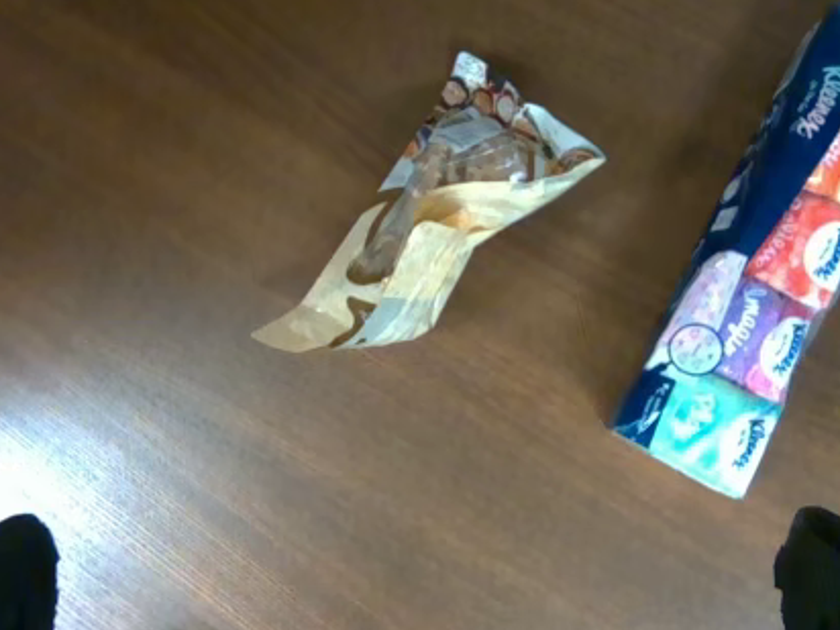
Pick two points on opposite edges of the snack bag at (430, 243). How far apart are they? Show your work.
Actual span ≈ 16.7 cm
Opposite edges: (355, 346), (533, 105)
Span in the image = √((533 − 355)² + (346 − 105)²) = 300 px
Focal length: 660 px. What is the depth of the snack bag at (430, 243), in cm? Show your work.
Distance from the camera = focal length × actual span ÷ span in the image = 660 × 16.7 ÷ 300 = 36.7 cm
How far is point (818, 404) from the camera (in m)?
0.387
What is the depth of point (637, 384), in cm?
35.0
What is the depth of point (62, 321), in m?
0.441
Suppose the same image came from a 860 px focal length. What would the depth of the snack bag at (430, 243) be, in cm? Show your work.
Distance from the camera = focal length × actual span ÷ span in the image = 860 × 16.7 ÷ 300 = 47.9 cm
